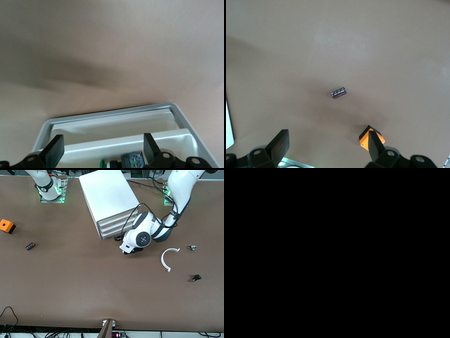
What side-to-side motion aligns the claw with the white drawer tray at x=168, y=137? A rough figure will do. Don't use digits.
Four inches to the right.
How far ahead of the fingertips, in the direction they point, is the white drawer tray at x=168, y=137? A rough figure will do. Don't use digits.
Two inches.
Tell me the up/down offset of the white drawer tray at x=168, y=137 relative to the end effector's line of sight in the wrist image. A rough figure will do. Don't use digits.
One inch down.
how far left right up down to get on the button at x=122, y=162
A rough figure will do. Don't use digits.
One inch to the right, three inches down.
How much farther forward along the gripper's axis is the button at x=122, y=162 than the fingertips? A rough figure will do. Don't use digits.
Two inches.
